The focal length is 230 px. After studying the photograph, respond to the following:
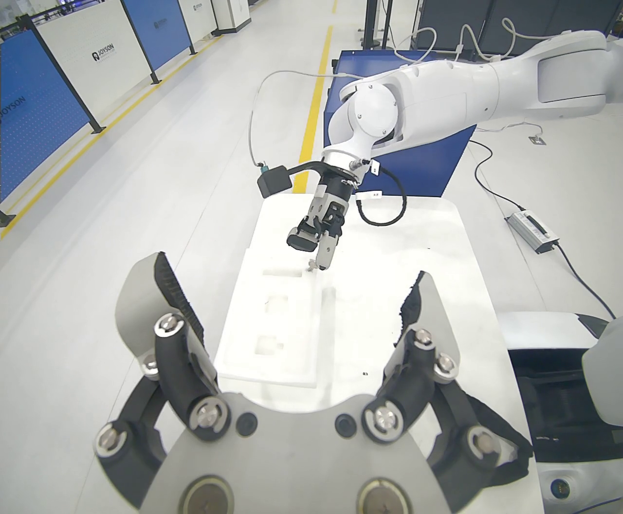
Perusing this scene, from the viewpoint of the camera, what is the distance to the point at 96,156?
2293mm

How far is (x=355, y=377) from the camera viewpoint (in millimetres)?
447

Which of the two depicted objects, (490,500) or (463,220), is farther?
(463,220)

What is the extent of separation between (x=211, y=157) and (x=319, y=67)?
229.2cm

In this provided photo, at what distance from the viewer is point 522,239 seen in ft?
4.303

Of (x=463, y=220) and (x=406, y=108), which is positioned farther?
(x=463, y=220)

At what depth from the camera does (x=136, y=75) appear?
308.3 cm

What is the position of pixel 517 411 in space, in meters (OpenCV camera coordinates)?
(0.398, 0.272, 0.387)

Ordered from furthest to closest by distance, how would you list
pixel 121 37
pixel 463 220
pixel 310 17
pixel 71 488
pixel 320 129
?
pixel 310 17
pixel 121 37
pixel 320 129
pixel 463 220
pixel 71 488

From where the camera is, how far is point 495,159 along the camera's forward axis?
175.3 centimetres

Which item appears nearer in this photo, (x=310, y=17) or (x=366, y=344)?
(x=366, y=344)

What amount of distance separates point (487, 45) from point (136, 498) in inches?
164.15

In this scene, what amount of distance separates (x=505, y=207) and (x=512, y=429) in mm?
1624

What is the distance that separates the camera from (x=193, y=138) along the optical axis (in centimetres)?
228.4

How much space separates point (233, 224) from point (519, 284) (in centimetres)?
167.8

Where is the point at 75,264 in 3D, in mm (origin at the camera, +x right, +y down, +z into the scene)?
(-1485, 20, 1472)

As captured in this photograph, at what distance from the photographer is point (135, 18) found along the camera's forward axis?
2842 mm

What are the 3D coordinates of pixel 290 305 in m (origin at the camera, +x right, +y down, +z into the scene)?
(-0.017, 0.096, 0.511)

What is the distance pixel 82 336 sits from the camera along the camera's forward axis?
116.7cm

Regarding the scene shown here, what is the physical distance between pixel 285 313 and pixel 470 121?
46.2 cm

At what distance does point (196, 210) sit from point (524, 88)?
1.732 metres

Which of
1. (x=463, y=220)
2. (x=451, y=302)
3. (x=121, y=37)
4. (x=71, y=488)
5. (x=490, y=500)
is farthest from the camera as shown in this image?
(x=121, y=37)

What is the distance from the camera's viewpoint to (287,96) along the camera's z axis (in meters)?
2.674
